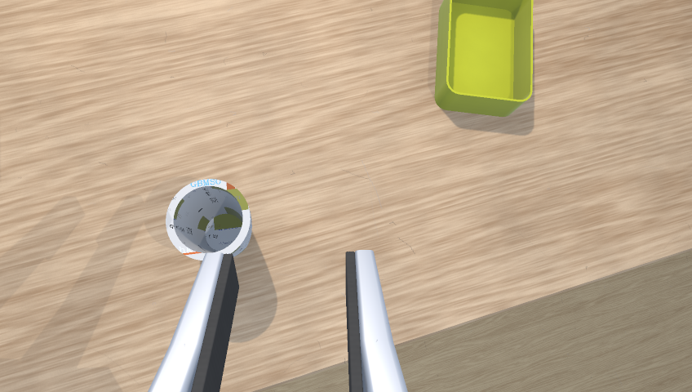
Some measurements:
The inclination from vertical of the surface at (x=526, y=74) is 1 deg.
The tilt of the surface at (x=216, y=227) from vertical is 90 deg.
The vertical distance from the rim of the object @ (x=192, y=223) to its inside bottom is 7.3cm.
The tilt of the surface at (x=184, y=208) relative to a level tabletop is 87 deg.
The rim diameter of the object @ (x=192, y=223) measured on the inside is 4.4cm.
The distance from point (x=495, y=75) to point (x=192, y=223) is 29.4cm.
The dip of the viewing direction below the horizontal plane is 77 deg.
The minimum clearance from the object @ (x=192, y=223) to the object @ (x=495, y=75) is 19.0cm.
